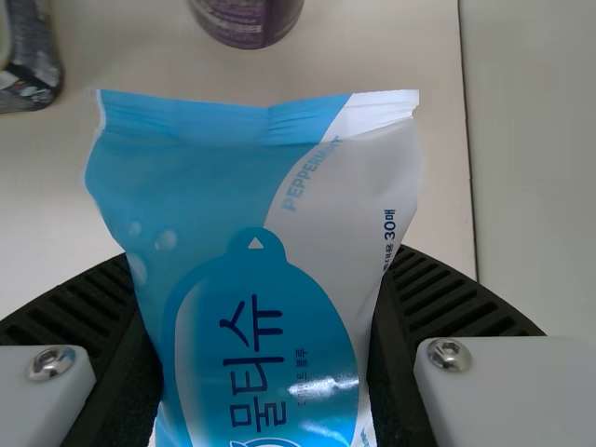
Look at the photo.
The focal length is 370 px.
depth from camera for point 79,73 6.7 in
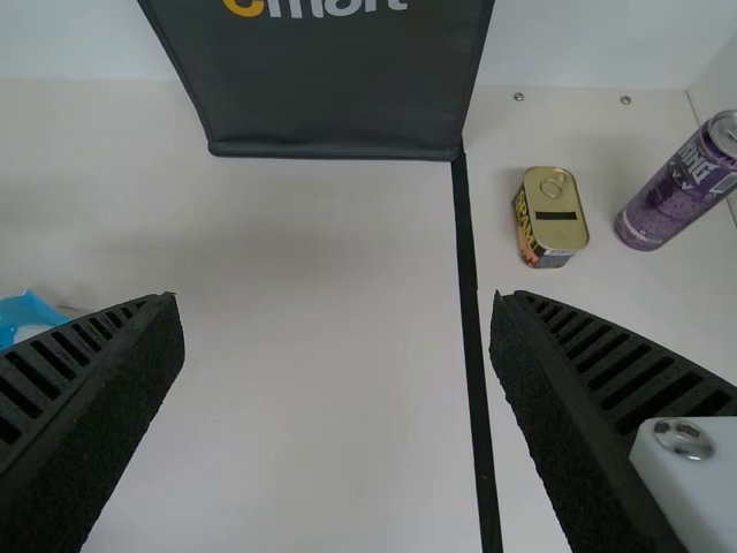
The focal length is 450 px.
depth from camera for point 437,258 19.1 in
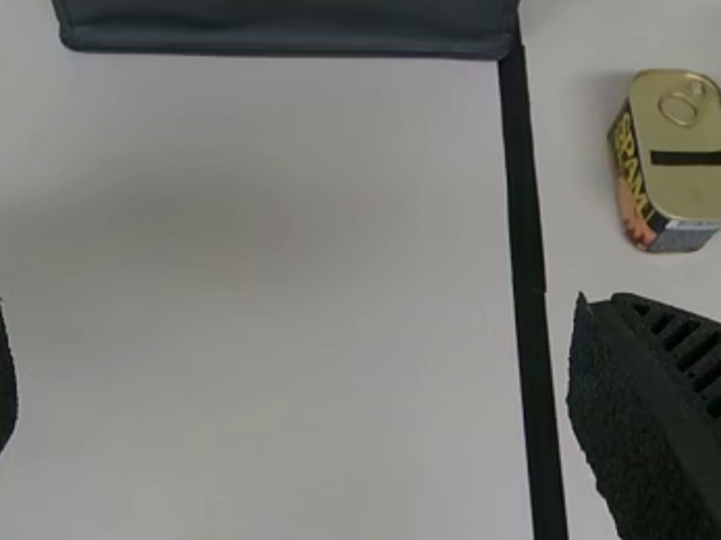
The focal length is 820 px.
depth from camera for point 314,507 16.4 in
